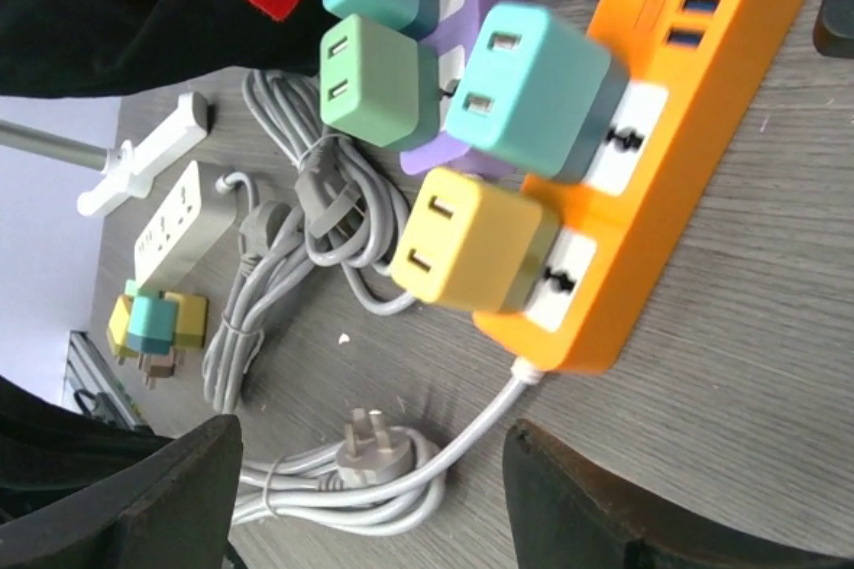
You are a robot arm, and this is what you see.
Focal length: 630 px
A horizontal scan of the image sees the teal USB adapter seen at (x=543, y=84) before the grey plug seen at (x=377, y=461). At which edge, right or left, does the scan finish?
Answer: left
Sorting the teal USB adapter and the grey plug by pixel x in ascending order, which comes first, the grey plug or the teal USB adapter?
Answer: the grey plug
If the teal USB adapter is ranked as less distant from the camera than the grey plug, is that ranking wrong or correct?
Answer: correct
